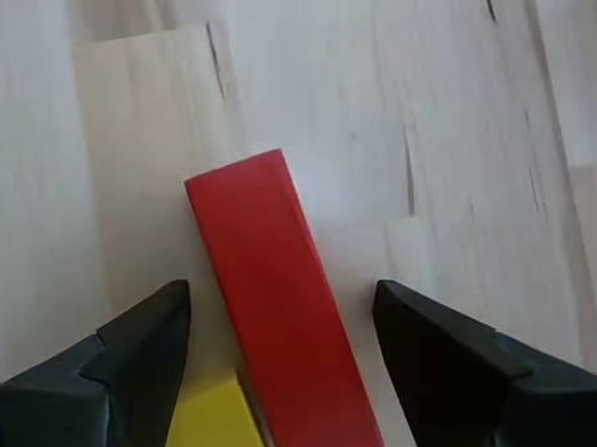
In gripper coordinates, the offset from the fingertips to the red block located at (306,379) is 0.3 centimetres right, 0.5 centimetres down and 2.4 centimetres back.
Depth aside, aligning with the yellow block located at (213,429) needs a move of 1.7 centimetres left and 2.3 centimetres down.
The camera sees the yellow block located at (213,429) at a depth of 9.7 centimetres.
